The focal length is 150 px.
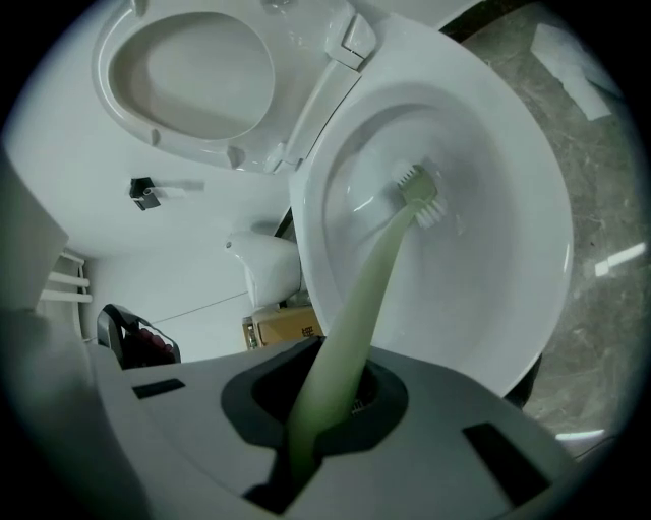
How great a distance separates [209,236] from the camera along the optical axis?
126.0 centimetres

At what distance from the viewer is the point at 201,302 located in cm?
140.6

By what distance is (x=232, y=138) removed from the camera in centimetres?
20.5

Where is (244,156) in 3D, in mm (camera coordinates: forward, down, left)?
(258, -211, 156)

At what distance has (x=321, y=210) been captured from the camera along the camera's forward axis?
30.4cm

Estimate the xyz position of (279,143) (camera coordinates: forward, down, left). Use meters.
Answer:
(0.242, -0.220, 0.079)

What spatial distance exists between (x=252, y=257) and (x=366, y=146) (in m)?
1.046

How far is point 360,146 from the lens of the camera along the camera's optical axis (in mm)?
252

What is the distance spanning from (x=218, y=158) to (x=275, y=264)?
0.970 m

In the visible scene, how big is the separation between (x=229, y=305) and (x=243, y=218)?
1000 mm

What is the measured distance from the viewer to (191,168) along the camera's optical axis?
56.9 centimetres

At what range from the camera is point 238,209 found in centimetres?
104.1

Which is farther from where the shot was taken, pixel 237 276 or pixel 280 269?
pixel 237 276

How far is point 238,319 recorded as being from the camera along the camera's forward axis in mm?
1549

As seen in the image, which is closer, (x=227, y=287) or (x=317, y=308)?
(x=317, y=308)

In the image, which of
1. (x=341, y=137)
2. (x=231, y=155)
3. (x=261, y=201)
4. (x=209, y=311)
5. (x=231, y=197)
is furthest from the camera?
(x=209, y=311)

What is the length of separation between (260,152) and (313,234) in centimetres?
19.7

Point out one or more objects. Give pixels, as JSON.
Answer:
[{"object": "bowl", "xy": [509, 265]}, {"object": "brush", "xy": [361, 296]}, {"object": "bristles", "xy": [428, 198]}]
